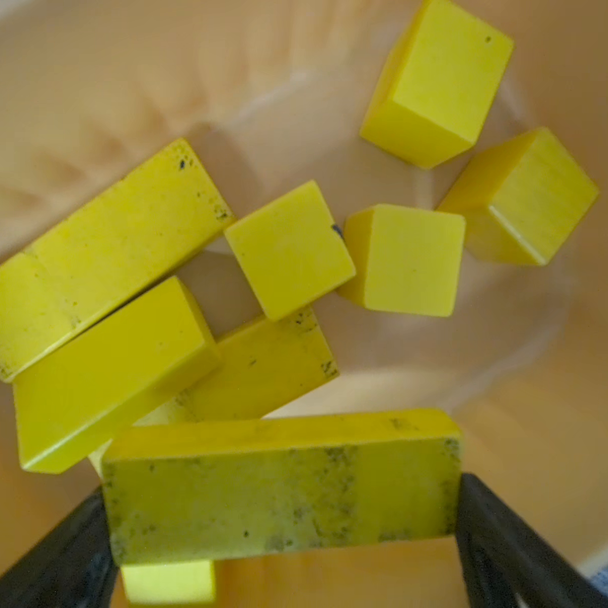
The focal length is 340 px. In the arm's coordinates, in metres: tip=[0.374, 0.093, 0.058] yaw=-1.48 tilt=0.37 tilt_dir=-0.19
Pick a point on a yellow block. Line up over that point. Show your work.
Yellow block: at (122, 241)
Where the gripper would land: (289, 495)
Error right in the image ≈ -0.051 m
Error up in the image ≈ 0.066 m
Image right, in the arm's axes = (cos(yaw), sin(yaw)) = (cos(-1.48), sin(-1.48)) = (0.091, -0.996)
Image up, in the arm's axes = (-sin(yaw), cos(yaw)) = (0.996, 0.091)
Move = error right × image right + error up × image up = -0.051 × (0.091, -0.996) + 0.066 × (0.996, 0.091) = (0.061, 0.057) m
Goal = tip + move = (0.374, 0.093) + (0.061, 0.057) = (0.435, 0.150) m
Distance to move = √(0.061² + 0.057²) = 0.083 m
Already lined up (within 0.02 m)? 0.083 ≥ 0.02, so no
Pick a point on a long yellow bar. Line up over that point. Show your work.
Long yellow bar: at (214, 490)
Where the gripper would land: (289, 495)
Error right in the image ≈ -0.019 m
Error up in the image ≈ 0.012 m
Image right, in the arm's axes = (cos(yaw), sin(yaw)) = (cos(-1.48), sin(-1.48)) = (0.091, -0.996)
Image up, in the arm's axes = (-sin(yaw), cos(yaw)) = (0.996, 0.091)
Move = error right × image right + error up × image up = -0.019 × (0.091, -0.996) + 0.012 × (0.996, 0.091) = (0.010, 0.020) m
Goal = tip + move = (0.374, 0.093) + (0.010, 0.020) = (0.384, 0.113) m
Distance to move = √(0.010² + 0.020²) = 0.022 m
Already lined up (within 0.02 m)? 0.022 ≥ 0.02, so no
